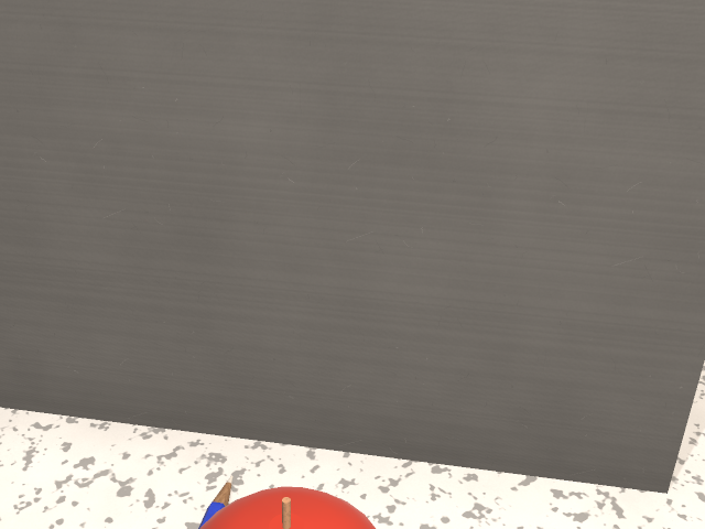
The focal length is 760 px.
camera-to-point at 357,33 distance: 274 millimetres
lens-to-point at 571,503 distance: 332 millimetres
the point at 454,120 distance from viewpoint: 282 millimetres
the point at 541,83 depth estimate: 271 millimetres
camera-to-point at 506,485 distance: 341 millimetres
